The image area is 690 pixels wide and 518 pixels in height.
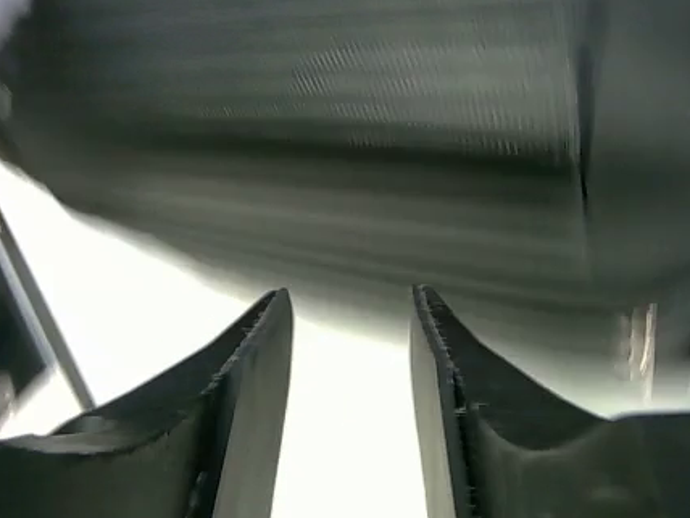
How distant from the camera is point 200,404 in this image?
0.276 feet

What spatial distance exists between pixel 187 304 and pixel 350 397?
5.91 inches

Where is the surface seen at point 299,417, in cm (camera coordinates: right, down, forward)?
(-2.7, 9.3, 38.7)

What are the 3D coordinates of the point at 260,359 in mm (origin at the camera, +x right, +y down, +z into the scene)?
(-14, 16, 108)

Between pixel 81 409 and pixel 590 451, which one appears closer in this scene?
pixel 590 451

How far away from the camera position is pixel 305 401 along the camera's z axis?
0.389 metres

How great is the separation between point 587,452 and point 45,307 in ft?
1.803

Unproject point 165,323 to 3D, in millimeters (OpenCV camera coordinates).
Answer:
(-127, 45, 462)

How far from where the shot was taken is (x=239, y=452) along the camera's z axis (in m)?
0.092

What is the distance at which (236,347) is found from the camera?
0.107 metres

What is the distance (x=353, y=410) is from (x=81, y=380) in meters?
0.221

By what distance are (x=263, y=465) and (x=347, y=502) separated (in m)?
0.261

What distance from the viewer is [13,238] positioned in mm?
582

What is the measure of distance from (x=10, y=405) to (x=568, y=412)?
51.1 centimetres

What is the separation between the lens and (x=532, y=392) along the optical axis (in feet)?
0.282

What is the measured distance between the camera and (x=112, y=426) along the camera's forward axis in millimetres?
75

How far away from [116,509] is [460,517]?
0.034 metres

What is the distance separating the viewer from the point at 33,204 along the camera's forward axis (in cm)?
59.2

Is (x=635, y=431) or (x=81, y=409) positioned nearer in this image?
(x=635, y=431)

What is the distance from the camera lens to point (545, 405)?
0.080 metres
